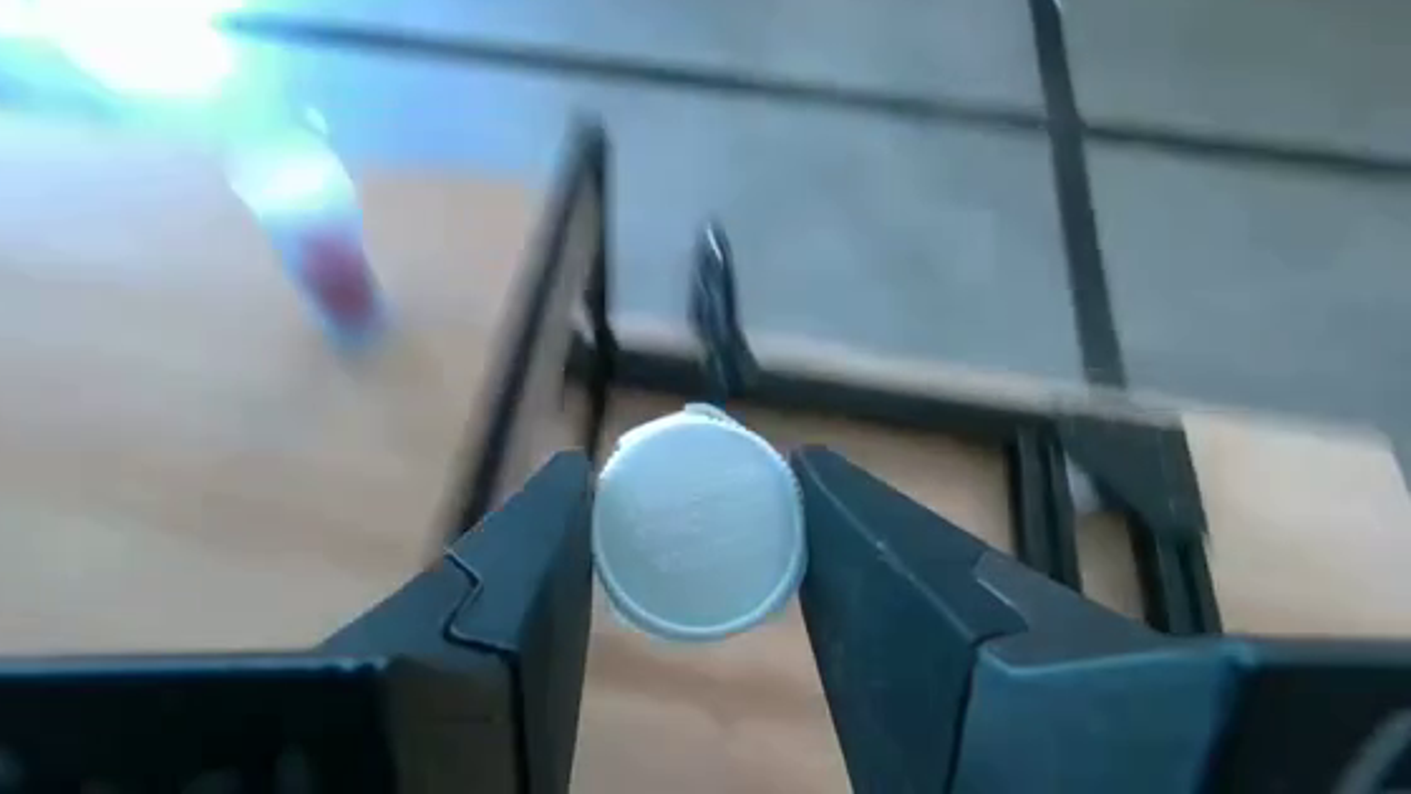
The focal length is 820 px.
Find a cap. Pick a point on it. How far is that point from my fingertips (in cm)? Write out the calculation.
Where the fingertips would meet: pixel (698, 481), depth ≈ 10.9 cm
Cap: pixel (696, 495), depth ≈ 9.6 cm
Forward = object depth - fingertip depth = 9.6 - 10.9 = -1.3 cm
Right of the fingertips ≈ -0.2 cm
Down from the fingertips ≈ -0.1 cm
Straight-line distance = √(forward² + right² + down²) = √((-1.3)² + (-0.2)² + (-0.1)²) = 1.3 cm
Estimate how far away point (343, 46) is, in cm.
196.3
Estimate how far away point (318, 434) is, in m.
0.245
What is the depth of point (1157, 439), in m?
0.381
